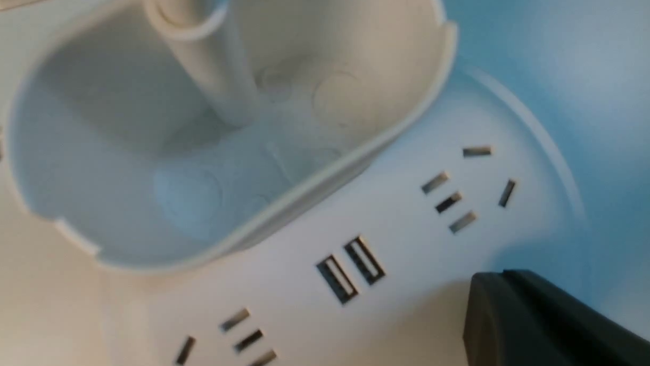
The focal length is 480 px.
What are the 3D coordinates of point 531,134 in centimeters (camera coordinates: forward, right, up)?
(13.7, 5.8, 1.4)

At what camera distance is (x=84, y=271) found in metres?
0.130

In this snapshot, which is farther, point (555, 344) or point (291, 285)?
point (291, 285)

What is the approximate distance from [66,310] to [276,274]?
0.191 ft

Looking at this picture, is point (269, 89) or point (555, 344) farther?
point (269, 89)

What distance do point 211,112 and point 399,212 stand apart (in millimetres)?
56

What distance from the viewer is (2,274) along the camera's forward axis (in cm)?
12.9

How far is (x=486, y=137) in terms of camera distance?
13.2 centimetres

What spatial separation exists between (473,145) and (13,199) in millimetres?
126

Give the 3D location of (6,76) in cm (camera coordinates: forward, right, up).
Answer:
(13.1, -8.7, 2.9)

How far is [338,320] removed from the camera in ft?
0.403

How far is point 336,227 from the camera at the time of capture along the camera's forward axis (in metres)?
0.125

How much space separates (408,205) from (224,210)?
4.8cm

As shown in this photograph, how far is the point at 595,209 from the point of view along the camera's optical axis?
14.1 cm

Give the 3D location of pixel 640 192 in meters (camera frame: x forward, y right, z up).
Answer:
(0.141, 0.092, -0.003)

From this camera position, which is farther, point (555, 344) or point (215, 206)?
point (215, 206)

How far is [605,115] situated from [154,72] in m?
0.126

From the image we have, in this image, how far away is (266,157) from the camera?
0.421ft

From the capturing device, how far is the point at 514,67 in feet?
0.475

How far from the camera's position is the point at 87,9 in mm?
134
